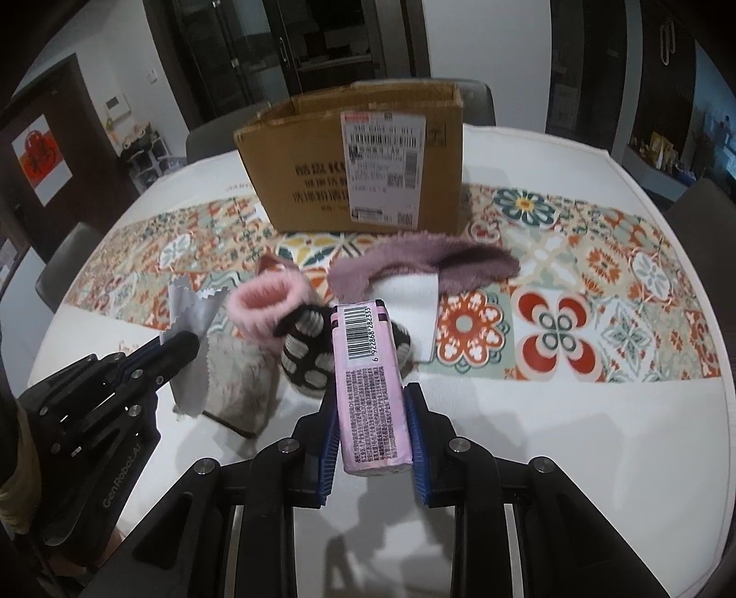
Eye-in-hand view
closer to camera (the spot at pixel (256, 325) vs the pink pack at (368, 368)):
the pink pack at (368, 368)
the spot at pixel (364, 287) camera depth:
24 centimeters
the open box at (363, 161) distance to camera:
23 centimeters
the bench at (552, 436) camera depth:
17 centimeters
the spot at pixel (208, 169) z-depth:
61 centimeters
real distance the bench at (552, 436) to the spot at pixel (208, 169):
89 centimeters
